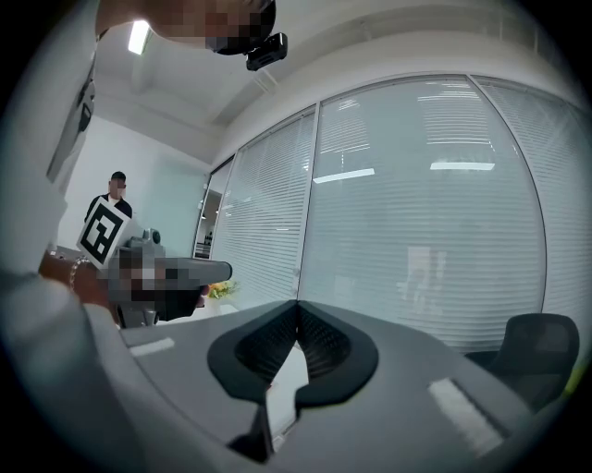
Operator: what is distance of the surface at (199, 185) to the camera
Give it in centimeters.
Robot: 187.2 cm.
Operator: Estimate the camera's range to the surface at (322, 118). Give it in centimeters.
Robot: 79.7 cm.
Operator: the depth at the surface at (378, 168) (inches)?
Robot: 20.9 in.
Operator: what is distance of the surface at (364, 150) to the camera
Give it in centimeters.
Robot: 58.5 cm.
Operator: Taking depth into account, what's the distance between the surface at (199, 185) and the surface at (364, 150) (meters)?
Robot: 2.309 m.
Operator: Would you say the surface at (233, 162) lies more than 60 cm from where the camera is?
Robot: Yes.
